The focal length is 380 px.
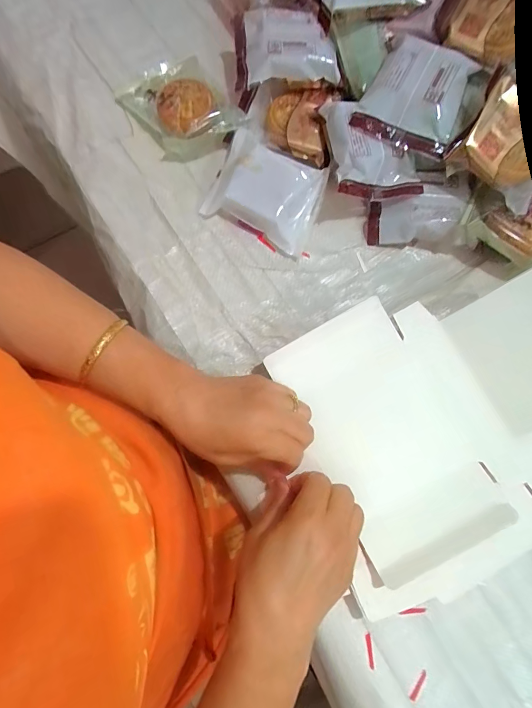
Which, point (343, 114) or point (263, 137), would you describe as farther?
point (263, 137)

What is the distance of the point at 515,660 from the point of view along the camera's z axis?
13.80 inches

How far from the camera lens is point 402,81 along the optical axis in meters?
0.380

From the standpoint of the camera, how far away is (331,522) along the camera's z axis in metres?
0.292

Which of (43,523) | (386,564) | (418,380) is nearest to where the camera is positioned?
(43,523)

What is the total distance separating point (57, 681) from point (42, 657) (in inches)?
0.55

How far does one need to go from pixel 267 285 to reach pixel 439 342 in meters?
0.187

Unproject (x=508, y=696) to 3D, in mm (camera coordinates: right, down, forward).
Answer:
(221, 313, 345)

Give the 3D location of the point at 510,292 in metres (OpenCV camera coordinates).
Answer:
(0.219, -0.055, 0.338)

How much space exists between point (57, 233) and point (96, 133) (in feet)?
2.751

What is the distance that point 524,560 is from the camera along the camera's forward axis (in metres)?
0.371

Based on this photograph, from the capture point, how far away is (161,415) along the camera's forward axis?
0.318 metres

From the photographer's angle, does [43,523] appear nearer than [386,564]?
Yes

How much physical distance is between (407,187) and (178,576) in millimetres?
436

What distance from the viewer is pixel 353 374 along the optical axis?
0.373 metres

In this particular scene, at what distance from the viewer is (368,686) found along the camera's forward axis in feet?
1.112

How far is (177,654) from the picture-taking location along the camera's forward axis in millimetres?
306

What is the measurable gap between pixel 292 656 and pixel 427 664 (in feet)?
0.566

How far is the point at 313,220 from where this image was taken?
43.2cm

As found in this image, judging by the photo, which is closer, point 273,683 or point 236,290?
point 273,683

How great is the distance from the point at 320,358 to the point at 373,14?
1.213 feet

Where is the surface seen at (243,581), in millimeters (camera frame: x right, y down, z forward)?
(-16, 167, 277)

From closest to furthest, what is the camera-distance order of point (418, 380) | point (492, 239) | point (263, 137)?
point (418, 380) < point (492, 239) < point (263, 137)
